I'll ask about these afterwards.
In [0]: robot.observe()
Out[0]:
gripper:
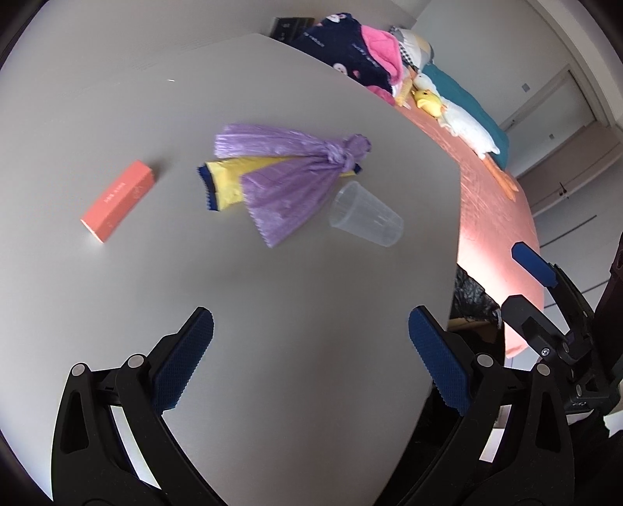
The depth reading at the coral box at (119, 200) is 12.6 cm.
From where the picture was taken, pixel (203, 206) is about 17.2 cm away.
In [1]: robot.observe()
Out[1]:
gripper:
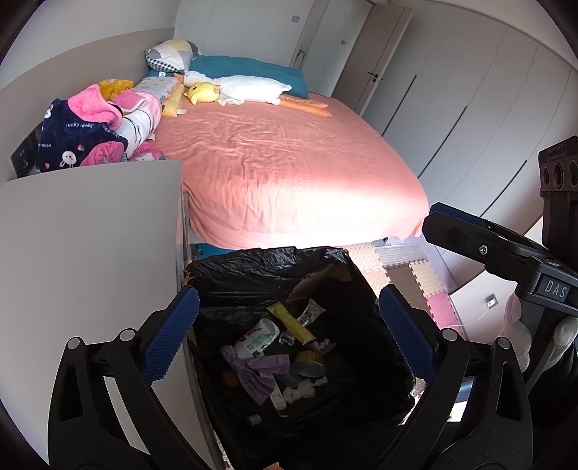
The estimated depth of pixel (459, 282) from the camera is 156.7 cm.
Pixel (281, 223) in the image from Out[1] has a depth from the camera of 101.0 cm.
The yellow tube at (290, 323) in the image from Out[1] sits 49.2 cm from the camera.
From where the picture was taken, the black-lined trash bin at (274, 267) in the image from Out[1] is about 41.4 cm away.
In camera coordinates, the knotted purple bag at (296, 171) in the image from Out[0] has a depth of 18.2 cm.
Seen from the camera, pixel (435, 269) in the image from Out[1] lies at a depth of 162.0 cm.
